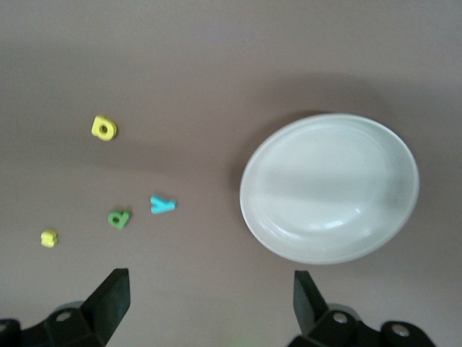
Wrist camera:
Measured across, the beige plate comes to 198mm.
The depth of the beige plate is 337mm.
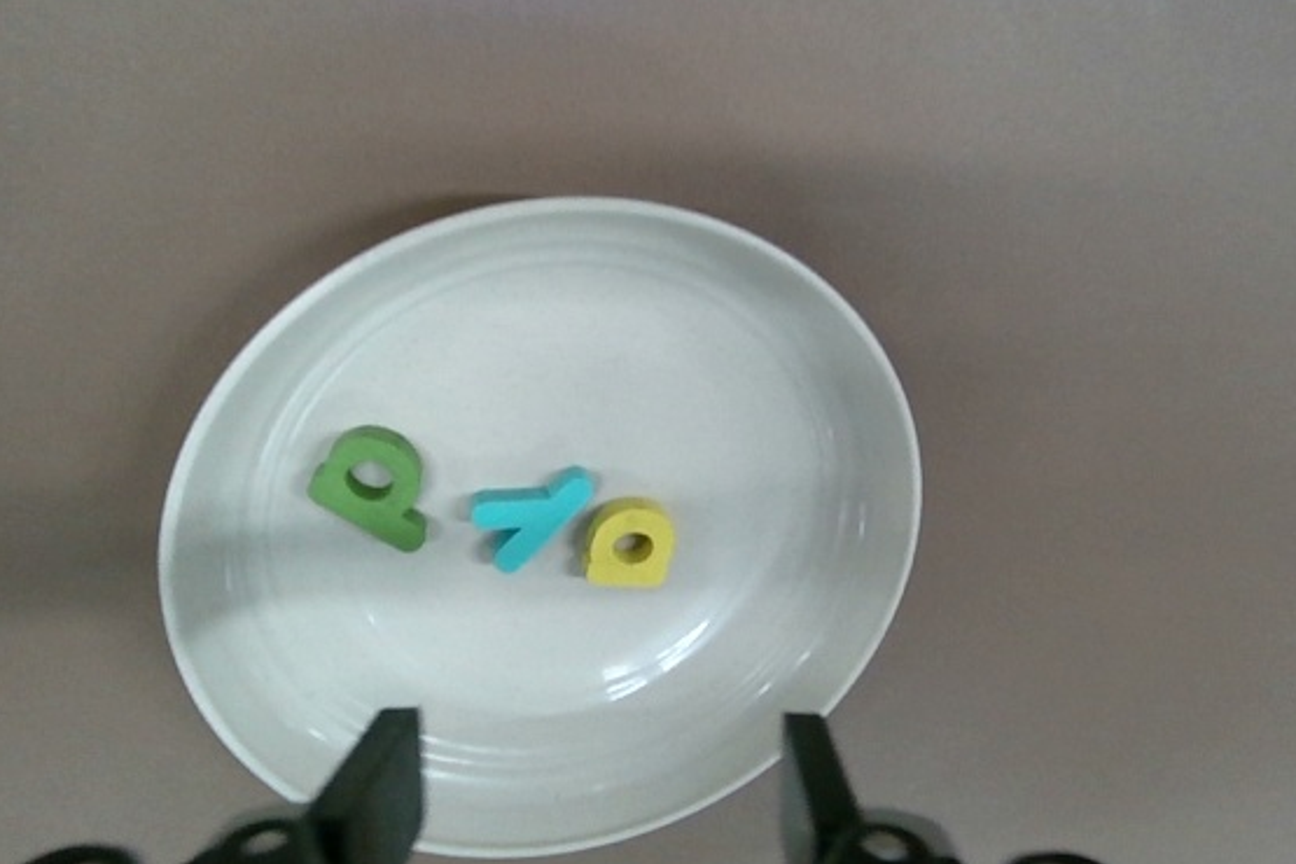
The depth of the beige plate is 243mm.
